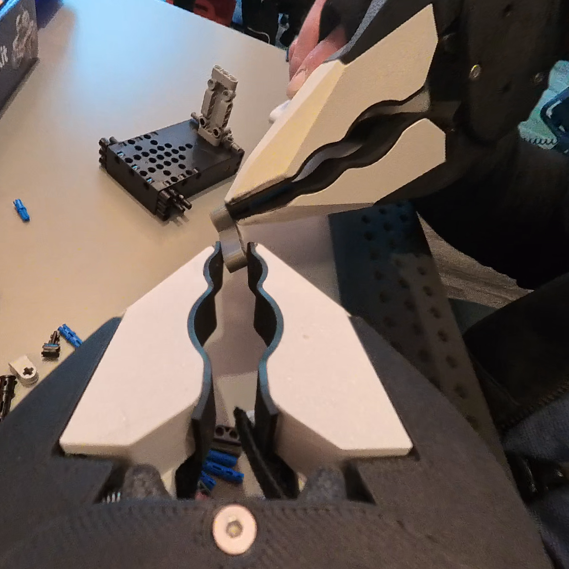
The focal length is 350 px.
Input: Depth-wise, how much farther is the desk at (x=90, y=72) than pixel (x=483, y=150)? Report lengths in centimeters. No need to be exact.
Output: 14 centimeters.
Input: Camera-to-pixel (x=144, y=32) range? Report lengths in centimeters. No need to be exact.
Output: 42 centimeters.
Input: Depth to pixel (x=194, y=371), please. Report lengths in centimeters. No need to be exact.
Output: 8 centimeters.
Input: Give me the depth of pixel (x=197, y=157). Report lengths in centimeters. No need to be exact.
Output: 28 centimeters.
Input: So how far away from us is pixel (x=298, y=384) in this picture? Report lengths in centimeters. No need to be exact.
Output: 8 centimeters.
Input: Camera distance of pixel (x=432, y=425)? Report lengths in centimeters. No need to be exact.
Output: 7 centimeters.
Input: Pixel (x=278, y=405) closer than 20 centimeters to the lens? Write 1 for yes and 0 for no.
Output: 1
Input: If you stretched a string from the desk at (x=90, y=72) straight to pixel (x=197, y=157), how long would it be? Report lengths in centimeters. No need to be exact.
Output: 17 centimeters.
